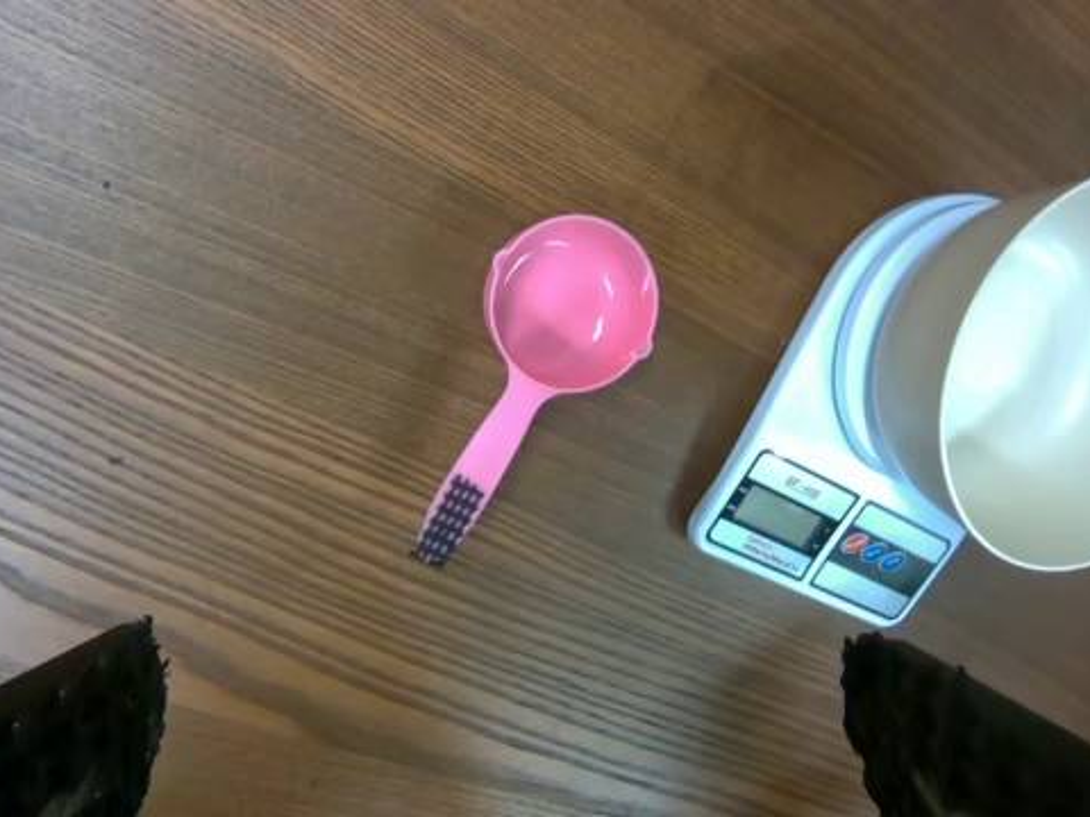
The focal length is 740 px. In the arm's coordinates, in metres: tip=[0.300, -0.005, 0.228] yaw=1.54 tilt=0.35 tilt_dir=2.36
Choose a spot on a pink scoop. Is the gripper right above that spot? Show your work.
Pink scoop: pixel (573, 280)
Going straight down, the gripper lands at: (387, 376)
Error right in the picture ~ 0.083 m
Error up in the picture ~ 0.044 m
Picture right, in the arm's axes = (cos(yaw), sin(yaw)) = (cos(1.54), sin(1.54)) = (0.031, 1.000)
Picture up, in the arm's axes = (-sin(yaw), cos(yaw)) = (-1.000, 0.031)
Move = error right * picture right + error up * picture up = 0.083 * (0.031, 1.000) + 0.044 * (-1.000, 0.031) = (-0.041, 0.084) m
Goal = tip + move = (0.300, -0.005) + (-0.041, 0.084) = (0.259, 0.079) m
Length of the move = sqrt((-0.041)**2 + 0.084**2) = 0.093 m
Lined up (within 0.02 m)? 0.093 >= 0.02, so no
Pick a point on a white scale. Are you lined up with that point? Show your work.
White scale: pixel (816, 518)
Going straight down, the gripper lands at: (387, 376)
Error right in the picture ~ 0.214 m
Error up in the picture ~ -0.076 m
Picture right, in the arm's axes = (cos(yaw), sin(yaw)) = (cos(1.54), sin(1.54)) = (0.031, 1.000)
Picture up, in the arm's axes = (-sin(yaw), cos(yaw)) = (-1.000, 0.031)
Move = error right * picture right + error up * picture up = 0.214 * (0.031, 1.000) + (-0.076) * (-1.000, 0.031) = (0.083, 0.212) m
Goal = tip + move = (0.300, -0.005) + (0.083, 0.212) = (0.383, 0.207) m
Length of the move = sqrt(0.083**2 + 0.212**2) = 0.228 m
Lined up (within 0.02 m)? 0.228 >= 0.02, so no
